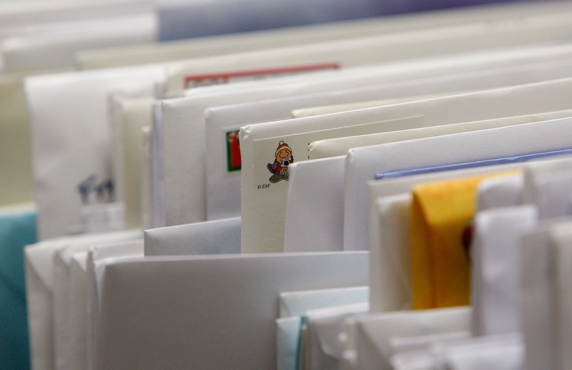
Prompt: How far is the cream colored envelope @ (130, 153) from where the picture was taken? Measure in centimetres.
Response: 49.5

